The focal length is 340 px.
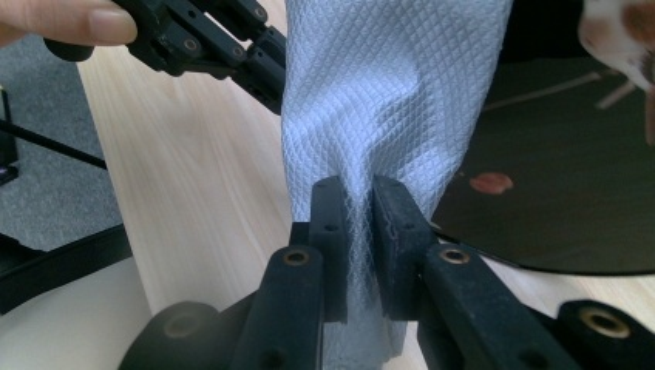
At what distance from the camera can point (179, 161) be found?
267 millimetres

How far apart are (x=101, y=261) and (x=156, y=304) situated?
228 mm

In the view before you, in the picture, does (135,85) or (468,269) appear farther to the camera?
(135,85)

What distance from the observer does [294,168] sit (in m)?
0.099

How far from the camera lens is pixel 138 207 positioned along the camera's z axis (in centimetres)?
25.5

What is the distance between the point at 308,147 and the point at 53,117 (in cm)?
135.9

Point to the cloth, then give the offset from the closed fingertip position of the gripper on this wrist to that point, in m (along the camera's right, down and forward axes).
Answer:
[386,93], offset (0.008, -0.032, -0.021)

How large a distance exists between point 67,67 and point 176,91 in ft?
4.021

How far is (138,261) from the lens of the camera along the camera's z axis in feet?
0.789

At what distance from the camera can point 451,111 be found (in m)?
0.093

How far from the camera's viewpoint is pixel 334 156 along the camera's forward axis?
0.094 meters

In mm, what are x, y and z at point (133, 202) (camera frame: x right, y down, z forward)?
(-149, 14, 257)

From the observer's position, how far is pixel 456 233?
20.7cm

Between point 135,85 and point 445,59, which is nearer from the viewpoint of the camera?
point 445,59

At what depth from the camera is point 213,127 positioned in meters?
0.276

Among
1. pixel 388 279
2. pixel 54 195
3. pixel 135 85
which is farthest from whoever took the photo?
pixel 54 195

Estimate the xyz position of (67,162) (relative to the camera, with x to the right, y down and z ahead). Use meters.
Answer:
(-0.808, -0.069, 1.037)

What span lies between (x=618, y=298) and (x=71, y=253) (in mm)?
529
